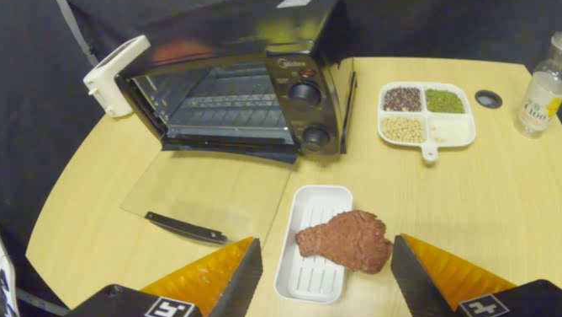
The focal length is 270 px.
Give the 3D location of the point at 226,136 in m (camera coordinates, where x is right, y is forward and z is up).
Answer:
(-0.092, 0.448, 0.041)

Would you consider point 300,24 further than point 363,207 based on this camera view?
No

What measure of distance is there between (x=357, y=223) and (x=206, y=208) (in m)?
0.253

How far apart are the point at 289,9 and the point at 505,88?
1.410 feet

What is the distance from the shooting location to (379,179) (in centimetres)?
35.2

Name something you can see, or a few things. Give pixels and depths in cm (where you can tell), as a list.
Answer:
- white box (112,75)
- clear bottle (546,86)
- black toaster oven (253,86): 50.4 cm
- small dark disc (490,99): 36.1 cm
- wooden table (506,224): 24.3 cm
- white ribbed tray (315,280): 28.7 cm

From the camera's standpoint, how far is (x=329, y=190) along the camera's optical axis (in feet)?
1.048

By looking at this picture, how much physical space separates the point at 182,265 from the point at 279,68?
332mm

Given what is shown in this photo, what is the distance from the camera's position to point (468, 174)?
0.307 metres

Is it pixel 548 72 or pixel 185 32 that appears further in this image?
pixel 185 32

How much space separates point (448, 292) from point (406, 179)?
0.280 metres

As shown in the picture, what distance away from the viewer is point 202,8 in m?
0.621

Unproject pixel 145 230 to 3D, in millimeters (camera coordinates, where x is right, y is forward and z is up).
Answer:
(-237, 408, -144)

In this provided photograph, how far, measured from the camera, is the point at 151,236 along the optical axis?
397 millimetres

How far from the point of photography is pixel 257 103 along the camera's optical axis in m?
0.464

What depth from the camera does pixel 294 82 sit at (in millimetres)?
283

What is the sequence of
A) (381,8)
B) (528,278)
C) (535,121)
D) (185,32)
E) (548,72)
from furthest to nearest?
(381,8) > (185,32) > (535,121) > (548,72) > (528,278)

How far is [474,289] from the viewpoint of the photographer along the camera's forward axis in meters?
0.075
